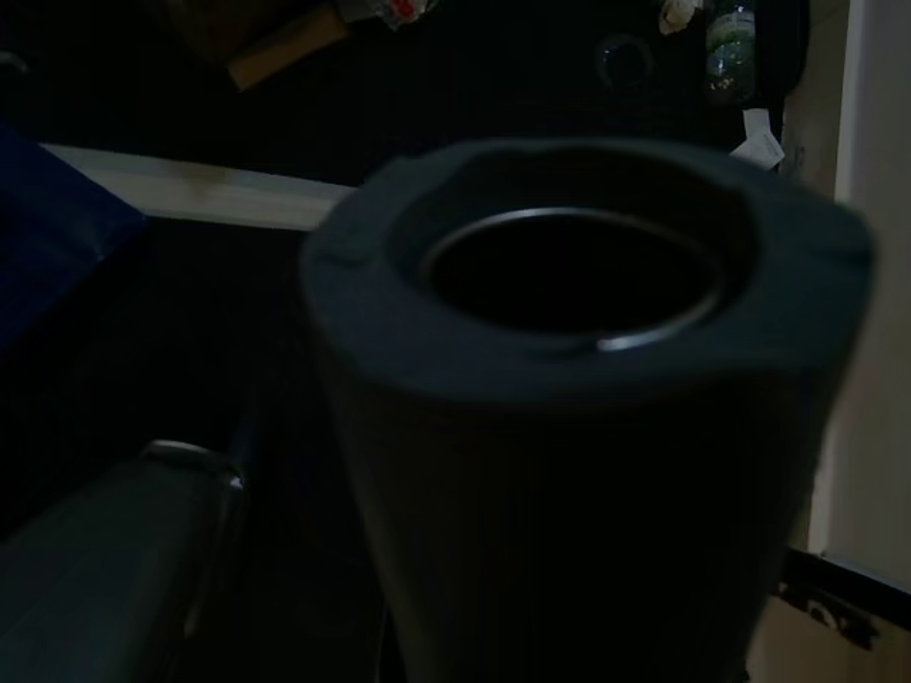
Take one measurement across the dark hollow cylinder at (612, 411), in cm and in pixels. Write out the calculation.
Actual size ≈ 5.6 cm
Edge pixels: (332, 411), (829, 411)
Size in the image = 829 − 332 = 497 px
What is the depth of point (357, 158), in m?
0.508
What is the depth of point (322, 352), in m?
0.065
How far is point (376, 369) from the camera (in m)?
0.059
